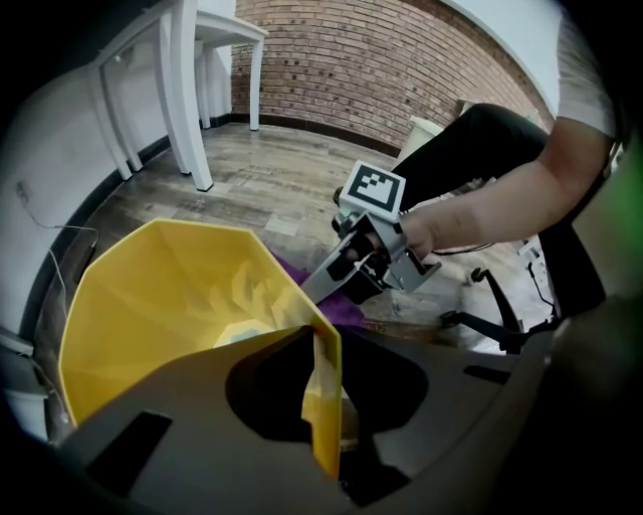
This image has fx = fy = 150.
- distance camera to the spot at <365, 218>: 5.9 inches.
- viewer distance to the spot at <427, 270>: 6.5 inches.
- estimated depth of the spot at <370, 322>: 14.3 inches.
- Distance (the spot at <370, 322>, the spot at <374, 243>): 11.4 inches.
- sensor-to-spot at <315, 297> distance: 5.9 inches.
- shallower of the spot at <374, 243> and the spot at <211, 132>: The spot at <374, 243>.
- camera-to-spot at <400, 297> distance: 16.6 inches.
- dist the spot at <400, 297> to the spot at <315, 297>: 14.7 inches.
